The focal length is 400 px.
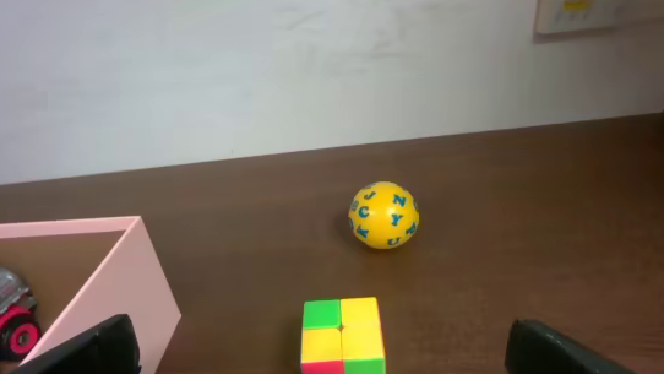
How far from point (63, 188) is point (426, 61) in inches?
22.46

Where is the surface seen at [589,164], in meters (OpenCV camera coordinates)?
(0.331, -0.028, 0.510)

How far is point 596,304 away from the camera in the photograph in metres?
0.310

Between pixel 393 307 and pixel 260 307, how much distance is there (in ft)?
0.373

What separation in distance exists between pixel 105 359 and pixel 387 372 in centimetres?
23.2

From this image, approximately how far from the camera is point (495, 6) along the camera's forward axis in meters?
0.546

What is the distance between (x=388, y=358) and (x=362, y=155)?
0.359 meters

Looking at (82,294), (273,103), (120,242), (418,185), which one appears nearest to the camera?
(82,294)

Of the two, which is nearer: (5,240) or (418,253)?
(5,240)

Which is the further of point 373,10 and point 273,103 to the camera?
point 273,103

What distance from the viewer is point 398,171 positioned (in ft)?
1.769

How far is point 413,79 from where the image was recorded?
587mm

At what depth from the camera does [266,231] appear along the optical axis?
44.1 cm

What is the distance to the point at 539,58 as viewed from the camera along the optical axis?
58.4 centimetres

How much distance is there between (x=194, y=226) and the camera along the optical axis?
464 millimetres

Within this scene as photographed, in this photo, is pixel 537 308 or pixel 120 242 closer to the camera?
pixel 120 242

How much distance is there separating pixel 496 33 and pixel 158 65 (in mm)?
478

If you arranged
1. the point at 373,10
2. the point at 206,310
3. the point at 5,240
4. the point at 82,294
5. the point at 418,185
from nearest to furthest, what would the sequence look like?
1. the point at 82,294
2. the point at 5,240
3. the point at 206,310
4. the point at 418,185
5. the point at 373,10

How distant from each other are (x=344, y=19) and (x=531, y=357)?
527 mm

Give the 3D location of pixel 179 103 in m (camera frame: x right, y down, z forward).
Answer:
(-0.225, -0.123, 0.583)

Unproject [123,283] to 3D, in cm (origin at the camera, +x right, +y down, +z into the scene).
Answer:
(-13.9, 6.5, 26.1)

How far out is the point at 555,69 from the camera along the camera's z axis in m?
0.593

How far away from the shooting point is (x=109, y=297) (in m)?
0.244
